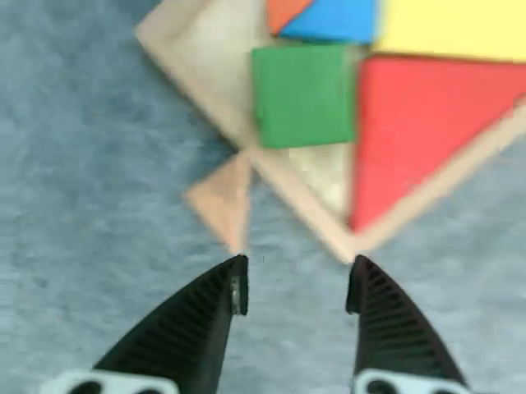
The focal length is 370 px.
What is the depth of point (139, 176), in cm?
15.5
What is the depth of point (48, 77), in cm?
14.6
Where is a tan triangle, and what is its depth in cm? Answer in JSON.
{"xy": [223, 202], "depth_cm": 15.3}
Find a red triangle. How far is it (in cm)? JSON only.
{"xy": [419, 122], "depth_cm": 13.8}
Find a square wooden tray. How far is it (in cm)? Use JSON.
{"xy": [197, 81], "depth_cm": 13.7}
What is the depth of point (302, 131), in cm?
13.9
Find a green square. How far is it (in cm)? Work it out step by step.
Pixel: (302, 95)
Edge pixels: (252, 97), (355, 92)
Size in the image = √((355 − 252)² + (97 − 92)²) = 103 px
True size ≈ 3.8 cm
Distance = focal length × true size ÷ size in the image = 370 × 3.8 ÷ 103 = 13.7 cm
